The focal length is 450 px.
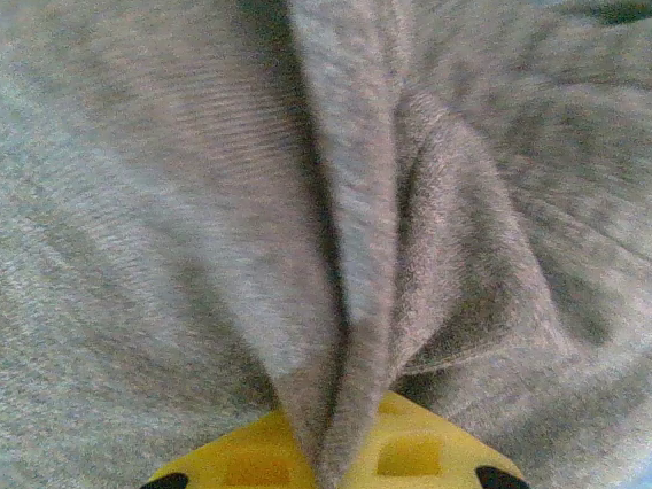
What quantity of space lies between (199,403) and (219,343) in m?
0.014

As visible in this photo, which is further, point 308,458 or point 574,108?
point 574,108

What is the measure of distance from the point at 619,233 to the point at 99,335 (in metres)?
0.119

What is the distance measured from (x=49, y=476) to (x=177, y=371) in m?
0.040

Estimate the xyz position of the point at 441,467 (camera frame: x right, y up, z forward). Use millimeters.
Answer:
(16, -32, 64)

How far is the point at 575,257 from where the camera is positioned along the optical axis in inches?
4.16

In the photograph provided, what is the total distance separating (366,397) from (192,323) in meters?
0.040

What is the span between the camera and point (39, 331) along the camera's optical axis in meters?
0.092

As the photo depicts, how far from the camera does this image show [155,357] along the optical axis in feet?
0.309

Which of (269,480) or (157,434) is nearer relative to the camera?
(269,480)

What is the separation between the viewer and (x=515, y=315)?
0.304 ft

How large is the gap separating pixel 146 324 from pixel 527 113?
0.330 ft

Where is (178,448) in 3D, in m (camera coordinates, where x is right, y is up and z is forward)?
(-0.033, -0.045, 0.099)

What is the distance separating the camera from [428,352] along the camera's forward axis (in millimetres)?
94

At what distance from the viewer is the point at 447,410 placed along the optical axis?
10.2cm

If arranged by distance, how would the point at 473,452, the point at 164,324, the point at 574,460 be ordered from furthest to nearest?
the point at 574,460 > the point at 164,324 > the point at 473,452

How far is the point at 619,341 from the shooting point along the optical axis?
0.341 ft

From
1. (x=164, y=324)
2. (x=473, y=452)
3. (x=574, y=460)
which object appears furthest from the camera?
(x=574, y=460)

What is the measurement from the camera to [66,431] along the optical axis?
0.318 feet

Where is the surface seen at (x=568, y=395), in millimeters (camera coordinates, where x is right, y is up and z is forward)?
(60, -37, 110)

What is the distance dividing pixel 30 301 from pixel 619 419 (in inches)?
5.50

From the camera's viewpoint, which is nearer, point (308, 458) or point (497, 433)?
point (308, 458)

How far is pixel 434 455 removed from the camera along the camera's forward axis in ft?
0.222
